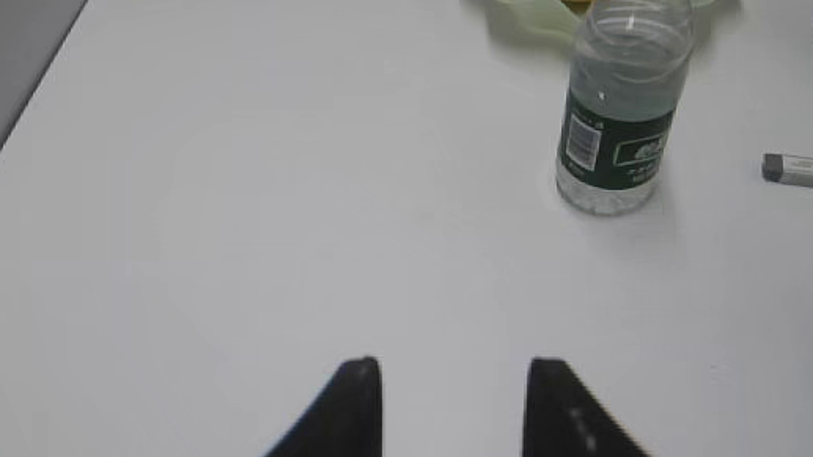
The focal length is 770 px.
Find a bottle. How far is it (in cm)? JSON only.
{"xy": [634, 35], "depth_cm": 36.9}
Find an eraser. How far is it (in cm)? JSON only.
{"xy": [782, 168], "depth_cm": 46.2}
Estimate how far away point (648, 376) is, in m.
0.38
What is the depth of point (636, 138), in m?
0.41
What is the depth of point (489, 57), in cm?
55.2
